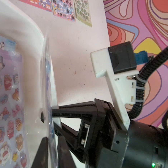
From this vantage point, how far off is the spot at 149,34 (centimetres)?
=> 59.8 centimetres
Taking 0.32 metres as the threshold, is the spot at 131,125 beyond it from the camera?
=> No
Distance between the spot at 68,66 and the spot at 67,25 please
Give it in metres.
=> 0.112 metres
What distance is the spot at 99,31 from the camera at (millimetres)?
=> 526 millimetres
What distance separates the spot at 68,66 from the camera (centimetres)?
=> 32.1 centimetres
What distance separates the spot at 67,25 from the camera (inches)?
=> 13.3 inches
